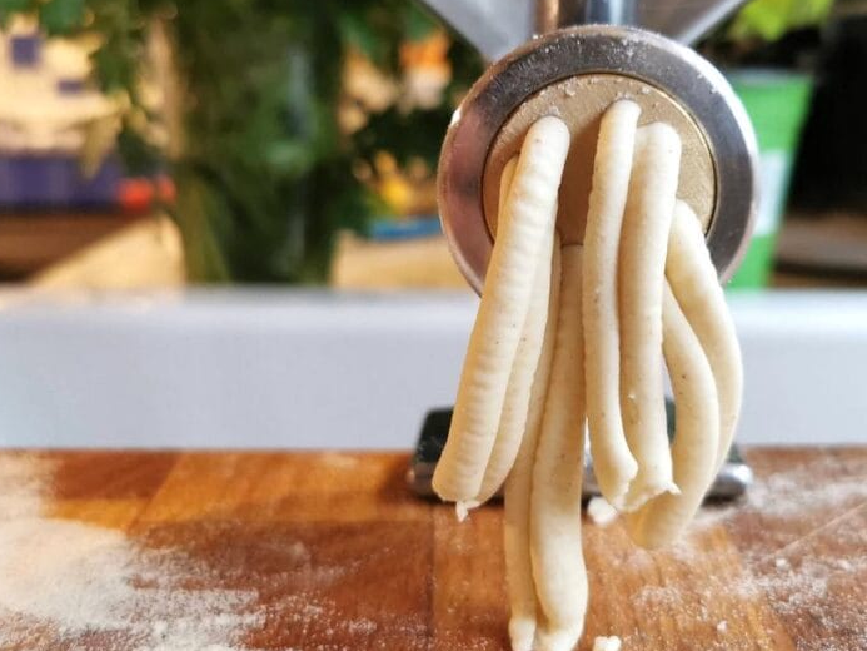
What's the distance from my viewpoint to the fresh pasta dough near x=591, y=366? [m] That's 0.37 m.
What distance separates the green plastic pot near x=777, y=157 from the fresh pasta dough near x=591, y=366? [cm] My estimate is 32 cm.
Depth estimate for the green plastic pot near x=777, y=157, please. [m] Close to 0.67 m.
